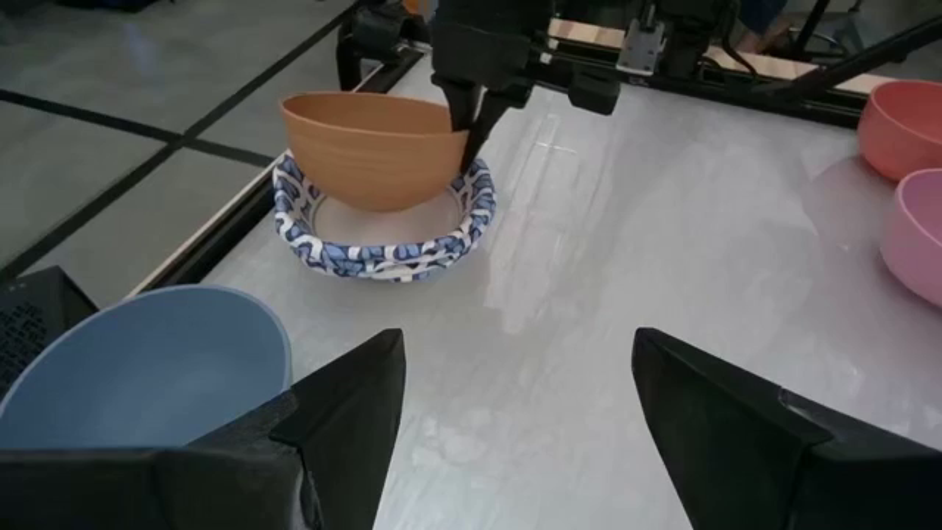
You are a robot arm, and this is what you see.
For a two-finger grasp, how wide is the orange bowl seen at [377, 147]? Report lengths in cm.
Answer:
13.0 cm
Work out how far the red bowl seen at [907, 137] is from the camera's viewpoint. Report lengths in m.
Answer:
0.489 m
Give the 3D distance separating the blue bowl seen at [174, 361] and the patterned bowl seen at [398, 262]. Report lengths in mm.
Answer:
171 mm
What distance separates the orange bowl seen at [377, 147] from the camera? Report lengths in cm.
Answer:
34.3 cm
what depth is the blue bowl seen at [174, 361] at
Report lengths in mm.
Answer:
331 mm
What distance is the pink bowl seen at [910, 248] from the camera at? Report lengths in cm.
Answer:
39.7 cm
